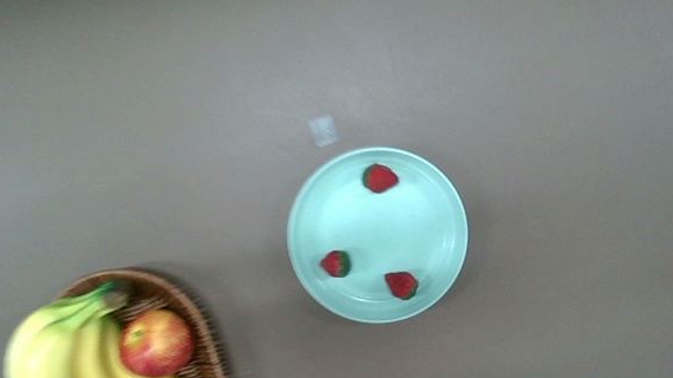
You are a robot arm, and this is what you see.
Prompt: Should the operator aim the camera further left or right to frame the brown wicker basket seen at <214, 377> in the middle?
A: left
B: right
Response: A

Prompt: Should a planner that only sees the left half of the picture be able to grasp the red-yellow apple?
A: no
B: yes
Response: B

